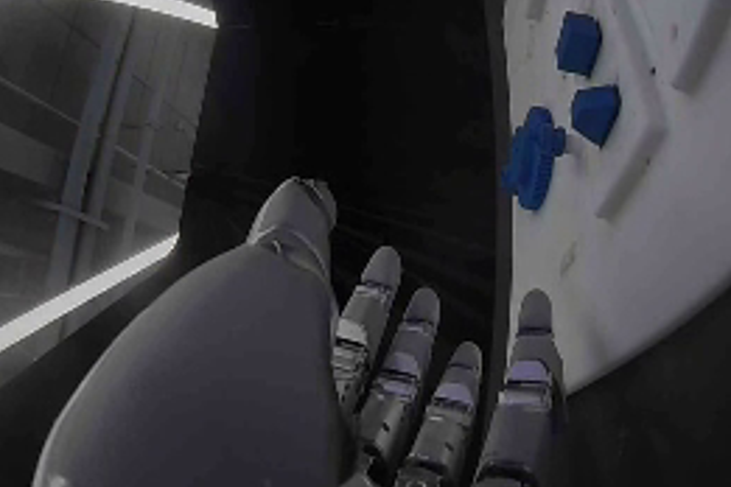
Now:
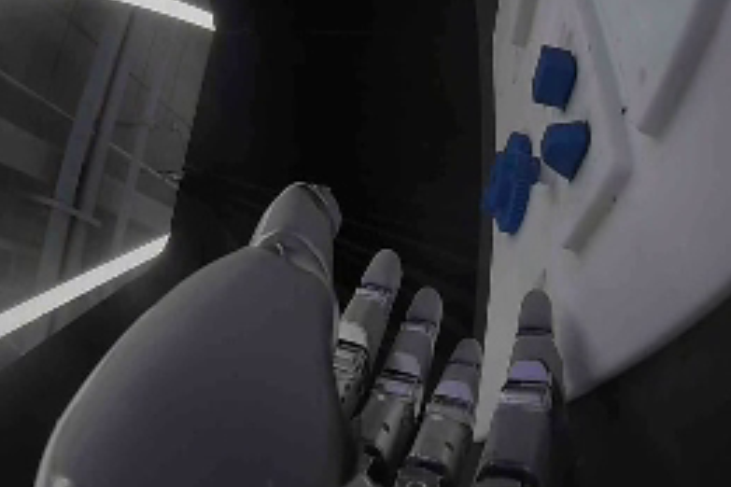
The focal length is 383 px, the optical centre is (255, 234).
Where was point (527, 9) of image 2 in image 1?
out of view
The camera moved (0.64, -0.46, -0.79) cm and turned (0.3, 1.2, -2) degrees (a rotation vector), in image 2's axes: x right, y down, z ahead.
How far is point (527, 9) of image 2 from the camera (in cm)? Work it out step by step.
In image 1: out of view, so can't triangulate
Estimated depth ≈ 19.8 cm
